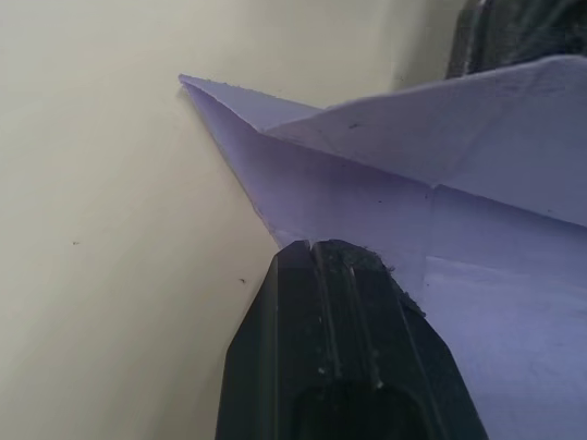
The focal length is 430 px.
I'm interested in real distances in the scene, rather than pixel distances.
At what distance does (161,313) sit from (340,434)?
0.051 m

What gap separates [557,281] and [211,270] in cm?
8.3

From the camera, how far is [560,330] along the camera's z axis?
0.100 meters

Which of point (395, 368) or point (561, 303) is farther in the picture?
point (561, 303)

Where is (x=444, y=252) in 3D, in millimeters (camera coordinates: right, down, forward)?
(37, 8, 105)

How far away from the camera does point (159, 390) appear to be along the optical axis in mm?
86

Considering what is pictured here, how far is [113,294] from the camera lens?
91mm

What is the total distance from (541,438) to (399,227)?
0.175 ft

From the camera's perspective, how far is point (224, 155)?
101mm

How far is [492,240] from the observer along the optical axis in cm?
10.5

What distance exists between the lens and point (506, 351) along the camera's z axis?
97 millimetres

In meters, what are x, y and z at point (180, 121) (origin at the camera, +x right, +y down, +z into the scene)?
(-0.029, -0.025, 0.110)

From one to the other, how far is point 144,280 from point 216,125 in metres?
0.039

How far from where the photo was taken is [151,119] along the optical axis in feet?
0.354

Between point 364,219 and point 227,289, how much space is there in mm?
36

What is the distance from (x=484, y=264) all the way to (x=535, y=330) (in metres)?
0.019

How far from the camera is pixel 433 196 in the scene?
10.4 cm

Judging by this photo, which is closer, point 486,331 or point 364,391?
point 364,391

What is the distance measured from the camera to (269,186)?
0.328 feet

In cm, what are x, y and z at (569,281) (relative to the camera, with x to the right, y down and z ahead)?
(6.7, 1.5, 10.4)
